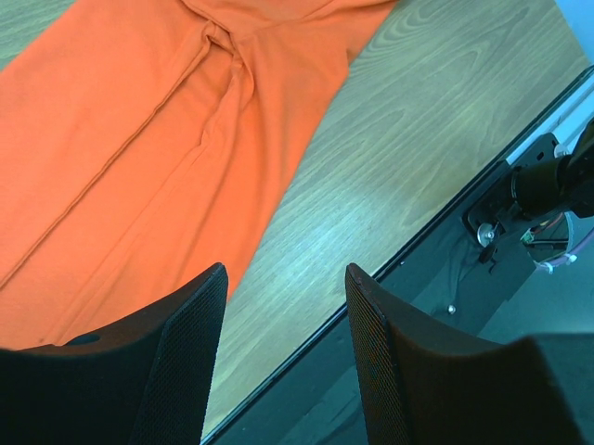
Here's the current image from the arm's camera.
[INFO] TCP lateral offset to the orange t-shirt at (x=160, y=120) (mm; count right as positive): -111
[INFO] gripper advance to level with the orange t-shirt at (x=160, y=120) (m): 0.18
